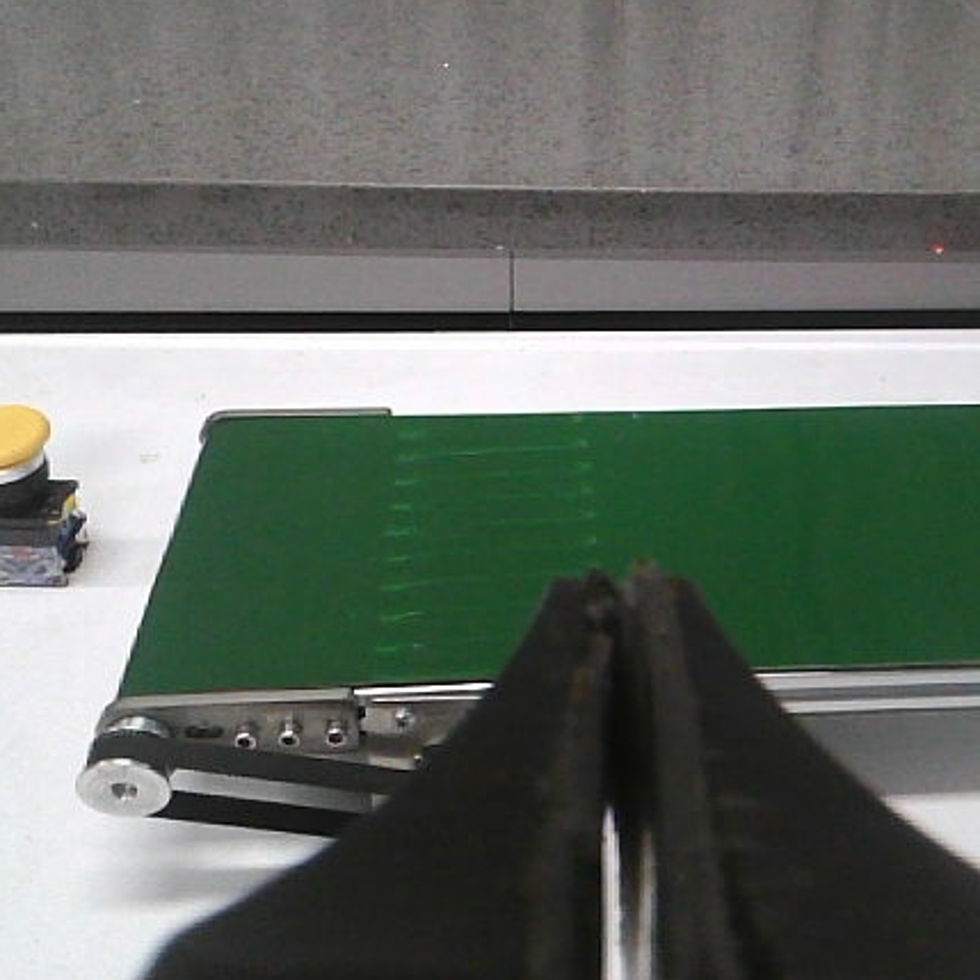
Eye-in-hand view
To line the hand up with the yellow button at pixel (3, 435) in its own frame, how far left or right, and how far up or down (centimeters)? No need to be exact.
left: 24 centimeters / down: 10 centimeters
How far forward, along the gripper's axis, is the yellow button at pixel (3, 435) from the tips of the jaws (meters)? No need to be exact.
0.33 meters
